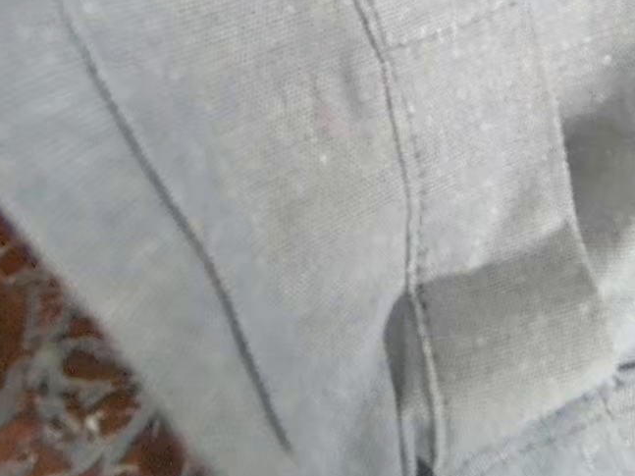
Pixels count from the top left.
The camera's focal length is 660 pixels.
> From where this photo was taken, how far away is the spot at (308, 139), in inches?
3.2 in
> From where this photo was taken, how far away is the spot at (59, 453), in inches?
4.0 in
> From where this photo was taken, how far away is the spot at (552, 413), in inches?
4.1 in
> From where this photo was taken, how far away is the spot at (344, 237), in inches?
3.4 in
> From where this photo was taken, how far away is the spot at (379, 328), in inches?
3.5 in
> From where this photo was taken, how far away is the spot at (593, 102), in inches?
3.7 in
